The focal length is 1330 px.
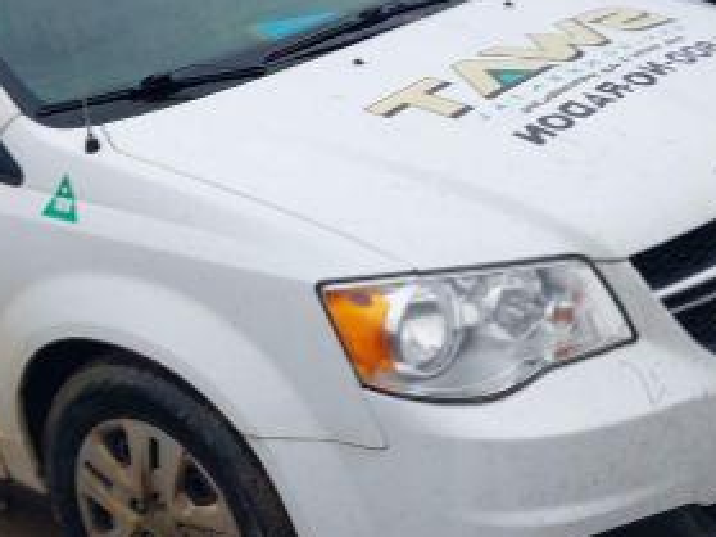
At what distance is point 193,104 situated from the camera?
273 centimetres

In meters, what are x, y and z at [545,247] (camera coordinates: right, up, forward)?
(0.32, 0.03, 2.32)

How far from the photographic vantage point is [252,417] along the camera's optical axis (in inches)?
94.4

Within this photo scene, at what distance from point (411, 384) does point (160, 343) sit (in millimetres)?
518

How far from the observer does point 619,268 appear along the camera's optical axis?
2349 mm

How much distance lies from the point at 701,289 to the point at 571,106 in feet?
1.58

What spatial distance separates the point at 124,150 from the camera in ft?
8.49

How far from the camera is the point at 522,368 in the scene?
230 centimetres

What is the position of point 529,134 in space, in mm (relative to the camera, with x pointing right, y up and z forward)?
(325, 255, 2587)

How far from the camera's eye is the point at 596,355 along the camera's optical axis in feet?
7.62

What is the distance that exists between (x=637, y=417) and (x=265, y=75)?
1099 millimetres

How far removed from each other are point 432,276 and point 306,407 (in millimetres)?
322

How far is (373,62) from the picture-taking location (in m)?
2.92

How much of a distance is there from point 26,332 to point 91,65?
60 centimetres

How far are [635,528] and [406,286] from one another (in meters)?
0.60

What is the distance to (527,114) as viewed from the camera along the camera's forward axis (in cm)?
267

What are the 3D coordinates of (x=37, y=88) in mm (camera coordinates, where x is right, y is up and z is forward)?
(-686, 385, 2792)

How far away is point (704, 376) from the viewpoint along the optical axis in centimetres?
238
